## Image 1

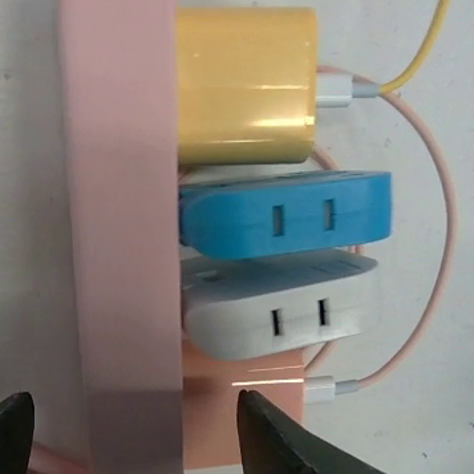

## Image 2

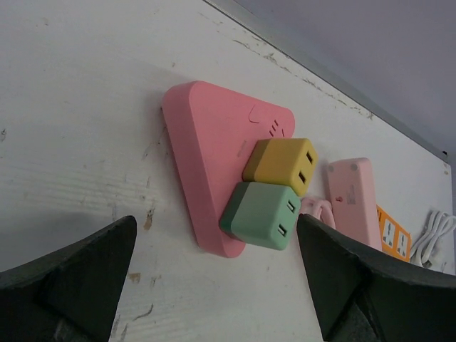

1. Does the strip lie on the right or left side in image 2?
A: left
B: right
B
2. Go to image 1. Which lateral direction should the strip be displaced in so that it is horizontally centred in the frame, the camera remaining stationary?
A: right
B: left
A
